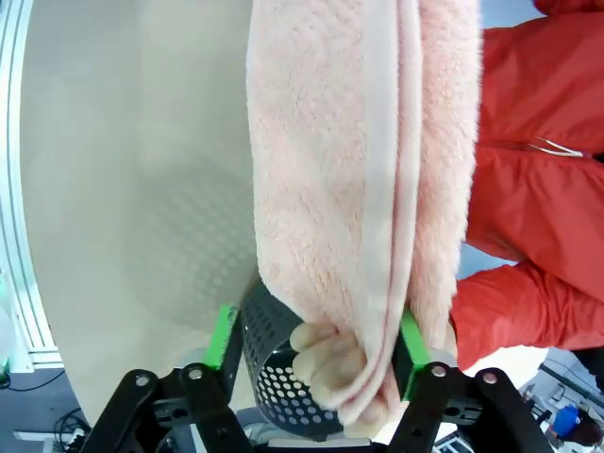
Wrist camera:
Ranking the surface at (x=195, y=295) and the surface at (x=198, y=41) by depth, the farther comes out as the surface at (x=195, y=295).
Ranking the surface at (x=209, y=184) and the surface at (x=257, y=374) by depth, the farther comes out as the surface at (x=209, y=184).
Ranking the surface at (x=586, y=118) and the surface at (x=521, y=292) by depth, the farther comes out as the surface at (x=521, y=292).
